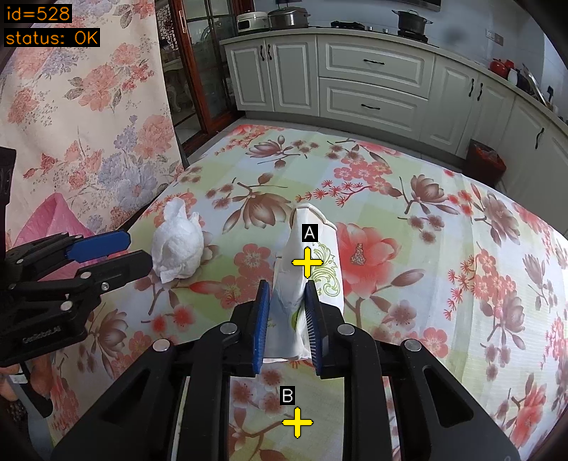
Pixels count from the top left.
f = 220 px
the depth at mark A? Around 11.8 cm.
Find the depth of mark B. Roughly 10.6 cm from the viewpoint.
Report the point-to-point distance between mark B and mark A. Looks like 11.0 cm.
